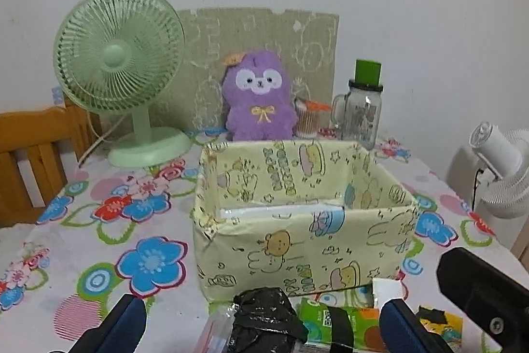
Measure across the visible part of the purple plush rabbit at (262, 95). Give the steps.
Actual size ≈ 13.1 cm
Opposite edges: (225, 100), (291, 92)
Apparent size = √((291 − 225)² + (100 − 92)²) = 66 px
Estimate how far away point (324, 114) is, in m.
0.589
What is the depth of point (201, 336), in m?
0.227
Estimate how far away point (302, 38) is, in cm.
57.4
